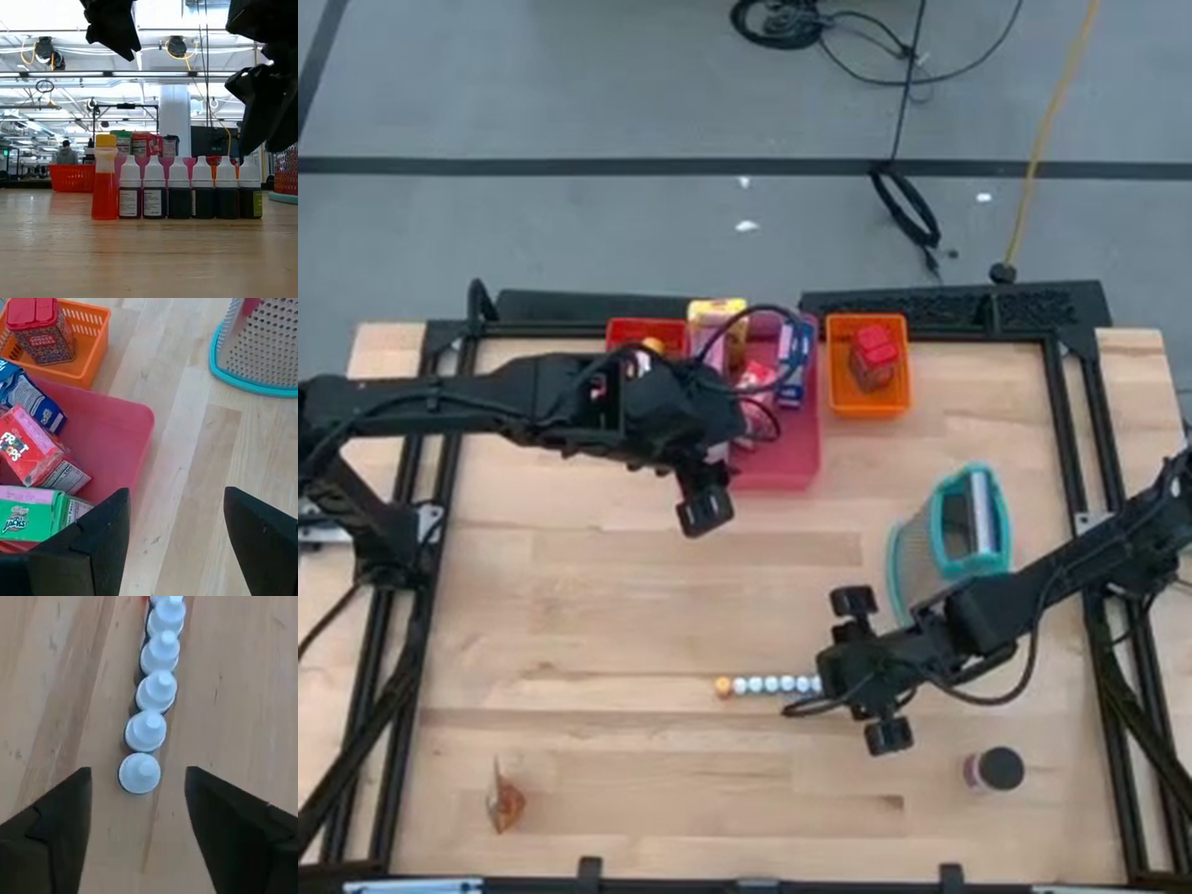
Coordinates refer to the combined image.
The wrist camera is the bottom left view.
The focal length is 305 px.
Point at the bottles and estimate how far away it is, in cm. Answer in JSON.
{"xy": [155, 678], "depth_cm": 13.0}
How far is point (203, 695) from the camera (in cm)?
17.4
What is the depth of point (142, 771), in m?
0.121
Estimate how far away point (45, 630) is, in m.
0.180
